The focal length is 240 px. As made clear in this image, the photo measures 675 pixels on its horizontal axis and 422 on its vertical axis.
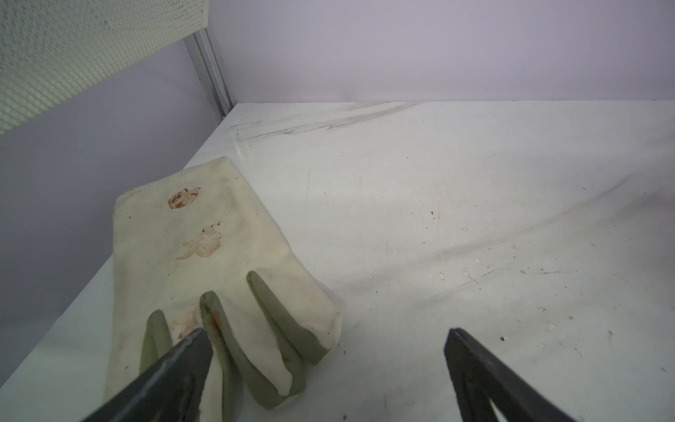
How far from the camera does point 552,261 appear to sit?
0.185 m

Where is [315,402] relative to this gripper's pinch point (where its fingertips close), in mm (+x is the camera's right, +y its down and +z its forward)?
(-10, 57, 45)

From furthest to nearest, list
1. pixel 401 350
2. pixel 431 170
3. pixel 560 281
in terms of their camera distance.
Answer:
1. pixel 431 170
2. pixel 560 281
3. pixel 401 350

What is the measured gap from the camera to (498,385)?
0.068 meters

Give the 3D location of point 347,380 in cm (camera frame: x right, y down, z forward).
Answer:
(0.9, 9.9, 14.6)

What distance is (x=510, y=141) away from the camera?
0.288m

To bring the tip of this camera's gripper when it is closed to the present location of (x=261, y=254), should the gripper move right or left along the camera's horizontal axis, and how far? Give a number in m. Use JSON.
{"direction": "left", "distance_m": 0.060}

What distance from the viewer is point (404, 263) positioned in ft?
0.636

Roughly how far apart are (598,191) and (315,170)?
28.2cm

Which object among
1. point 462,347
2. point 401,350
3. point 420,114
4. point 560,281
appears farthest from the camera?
point 420,114

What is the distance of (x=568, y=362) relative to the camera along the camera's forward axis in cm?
14.3

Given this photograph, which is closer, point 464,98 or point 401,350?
point 401,350

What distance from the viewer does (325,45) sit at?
370 millimetres

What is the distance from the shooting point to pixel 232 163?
30.2 centimetres

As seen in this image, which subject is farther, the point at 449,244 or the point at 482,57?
the point at 482,57

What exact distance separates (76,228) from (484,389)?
32.9 centimetres

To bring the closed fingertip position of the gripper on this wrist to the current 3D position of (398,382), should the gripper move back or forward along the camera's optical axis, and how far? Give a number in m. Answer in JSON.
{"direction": "forward", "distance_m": 0.048}

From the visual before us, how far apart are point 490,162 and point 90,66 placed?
0.337 metres

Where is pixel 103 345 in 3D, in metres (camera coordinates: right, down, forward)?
(-0.164, 0.092, 0.170)

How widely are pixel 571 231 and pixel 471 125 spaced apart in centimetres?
16.9

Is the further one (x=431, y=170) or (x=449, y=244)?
(x=431, y=170)

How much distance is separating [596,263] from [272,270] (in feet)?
0.820

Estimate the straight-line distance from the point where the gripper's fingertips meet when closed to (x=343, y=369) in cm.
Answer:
7.1

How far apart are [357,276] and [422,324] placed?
0.055 m

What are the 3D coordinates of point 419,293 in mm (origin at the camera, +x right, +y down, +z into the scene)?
(65, 60, 177)

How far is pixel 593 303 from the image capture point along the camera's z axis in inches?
6.43

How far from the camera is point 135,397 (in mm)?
62
